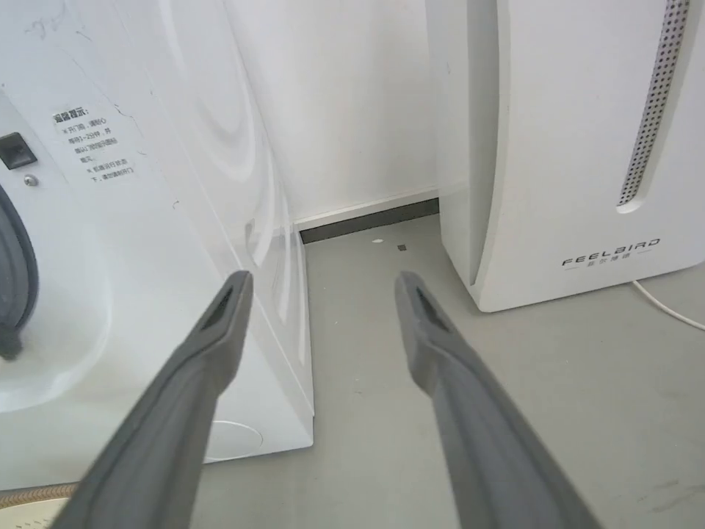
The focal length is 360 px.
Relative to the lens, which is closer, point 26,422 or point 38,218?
point 38,218

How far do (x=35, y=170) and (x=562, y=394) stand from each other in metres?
0.635

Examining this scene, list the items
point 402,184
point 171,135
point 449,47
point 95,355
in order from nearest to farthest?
1. point 171,135
2. point 95,355
3. point 449,47
4. point 402,184

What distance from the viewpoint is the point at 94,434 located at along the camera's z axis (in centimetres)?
41.4

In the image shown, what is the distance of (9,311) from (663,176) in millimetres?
746

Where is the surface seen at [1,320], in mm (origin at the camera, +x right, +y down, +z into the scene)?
(-336, 54, 308)

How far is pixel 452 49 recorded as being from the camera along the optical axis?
43.6 cm

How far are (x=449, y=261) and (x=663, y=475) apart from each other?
0.438 meters

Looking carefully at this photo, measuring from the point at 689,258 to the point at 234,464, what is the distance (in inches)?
29.99

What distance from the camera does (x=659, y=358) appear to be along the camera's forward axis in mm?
529

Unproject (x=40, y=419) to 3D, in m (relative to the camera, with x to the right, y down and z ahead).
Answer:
(-0.366, 0.183, 0.383)

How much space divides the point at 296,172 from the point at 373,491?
1.974 feet

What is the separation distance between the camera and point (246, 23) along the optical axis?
59.6cm

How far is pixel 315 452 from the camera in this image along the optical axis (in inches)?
20.01

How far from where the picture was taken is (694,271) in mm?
620

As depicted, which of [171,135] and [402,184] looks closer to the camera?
[171,135]

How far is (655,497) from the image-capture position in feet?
1.351

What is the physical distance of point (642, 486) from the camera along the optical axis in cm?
42.2

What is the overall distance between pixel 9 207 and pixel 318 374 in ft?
1.547

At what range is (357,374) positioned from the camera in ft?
1.948

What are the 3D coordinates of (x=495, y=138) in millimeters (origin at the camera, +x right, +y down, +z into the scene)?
(172, -153, 453)

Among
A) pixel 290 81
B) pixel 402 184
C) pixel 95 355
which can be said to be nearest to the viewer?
pixel 95 355
